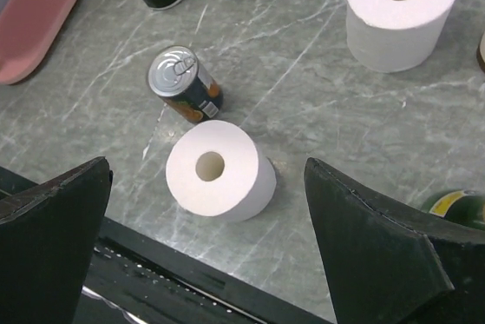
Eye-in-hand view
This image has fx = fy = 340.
Input: From the camera's view, which way would the green bottle located at (465, 208) have to be slid to move it toward the gripper, left or right?
Output: Left.
Input: Should a planner that only sees the left half of the picture be able to grasp the green bottle located at (465, 208)?
Output: No.
